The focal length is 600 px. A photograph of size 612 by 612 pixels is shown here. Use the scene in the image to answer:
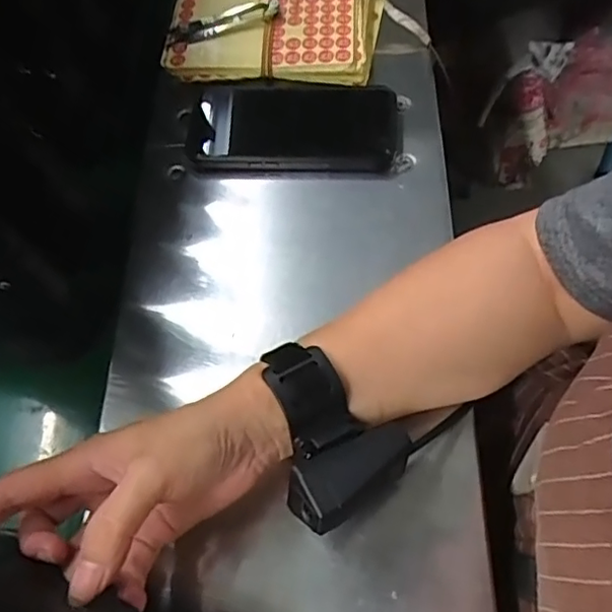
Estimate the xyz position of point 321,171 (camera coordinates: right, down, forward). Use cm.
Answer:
(1.2, -10.7, 47.4)

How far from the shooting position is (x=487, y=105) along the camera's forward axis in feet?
3.806

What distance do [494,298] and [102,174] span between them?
0.309 m

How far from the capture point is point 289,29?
505mm

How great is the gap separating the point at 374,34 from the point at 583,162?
967 mm

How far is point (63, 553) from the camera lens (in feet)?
0.952

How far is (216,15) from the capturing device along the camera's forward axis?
1.679 feet

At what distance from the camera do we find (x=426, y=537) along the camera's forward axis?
0.367 m

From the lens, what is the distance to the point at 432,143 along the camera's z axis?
1.519 feet

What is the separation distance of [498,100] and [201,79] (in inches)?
32.06

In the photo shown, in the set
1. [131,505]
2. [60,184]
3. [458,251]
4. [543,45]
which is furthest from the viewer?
[543,45]

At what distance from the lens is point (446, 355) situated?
13.42 inches

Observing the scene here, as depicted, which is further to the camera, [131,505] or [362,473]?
[362,473]

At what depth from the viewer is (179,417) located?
0.948 feet

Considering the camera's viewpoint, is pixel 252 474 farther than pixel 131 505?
Yes

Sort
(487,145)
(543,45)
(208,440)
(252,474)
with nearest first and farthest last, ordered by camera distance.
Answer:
1. (208,440)
2. (252,474)
3. (543,45)
4. (487,145)

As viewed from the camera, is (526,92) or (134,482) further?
(526,92)

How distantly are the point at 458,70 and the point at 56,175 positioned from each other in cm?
93.7

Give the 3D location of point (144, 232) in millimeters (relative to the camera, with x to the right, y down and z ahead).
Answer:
(-128, -58, 475)

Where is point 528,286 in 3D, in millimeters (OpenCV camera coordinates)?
(130, -11, 349)

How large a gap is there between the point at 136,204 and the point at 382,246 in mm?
201

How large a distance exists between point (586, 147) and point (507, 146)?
22.3 centimetres

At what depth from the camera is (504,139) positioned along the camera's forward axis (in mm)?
1211
